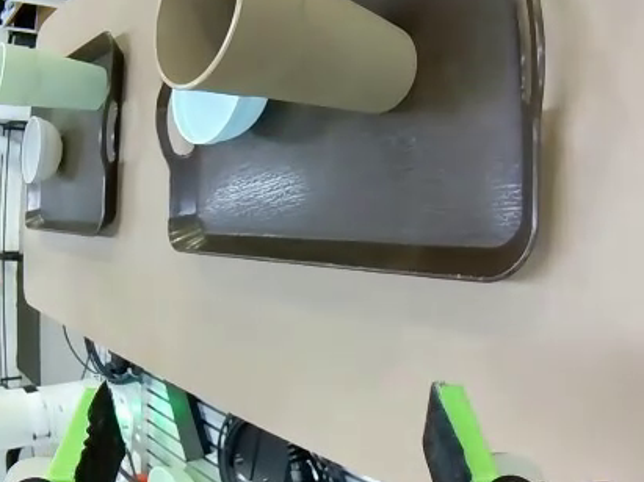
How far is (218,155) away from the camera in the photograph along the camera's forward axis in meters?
0.537

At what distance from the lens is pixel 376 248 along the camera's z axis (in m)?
0.397

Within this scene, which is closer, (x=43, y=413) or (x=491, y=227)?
(x=491, y=227)

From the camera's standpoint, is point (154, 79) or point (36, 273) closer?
point (154, 79)

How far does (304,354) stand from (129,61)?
1.534ft

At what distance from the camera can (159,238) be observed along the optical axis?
0.635m

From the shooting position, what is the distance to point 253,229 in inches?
19.62

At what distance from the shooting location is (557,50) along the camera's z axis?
30.6 cm

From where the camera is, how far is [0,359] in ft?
12.547

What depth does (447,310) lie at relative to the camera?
1.204ft

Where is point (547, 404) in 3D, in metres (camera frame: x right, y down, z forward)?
(0.136, 0.097, 0.314)

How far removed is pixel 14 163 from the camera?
3.917m

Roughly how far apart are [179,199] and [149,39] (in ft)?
0.783

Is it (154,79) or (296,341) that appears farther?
(154,79)

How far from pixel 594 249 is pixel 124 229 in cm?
57.5

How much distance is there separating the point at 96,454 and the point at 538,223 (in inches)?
9.99

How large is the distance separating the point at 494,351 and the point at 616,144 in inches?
5.70

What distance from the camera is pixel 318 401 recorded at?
1.477 ft

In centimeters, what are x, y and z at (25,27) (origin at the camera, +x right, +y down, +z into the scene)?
(-188.4, -139.3, 314.0)

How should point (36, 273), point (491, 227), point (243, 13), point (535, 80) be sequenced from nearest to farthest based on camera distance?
point (243, 13) < point (535, 80) < point (491, 227) < point (36, 273)

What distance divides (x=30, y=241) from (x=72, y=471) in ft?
3.455

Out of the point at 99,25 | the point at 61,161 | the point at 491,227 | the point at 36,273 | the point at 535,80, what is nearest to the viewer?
the point at 535,80

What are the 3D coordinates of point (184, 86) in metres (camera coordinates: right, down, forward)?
(-0.072, -0.082, 0.287)
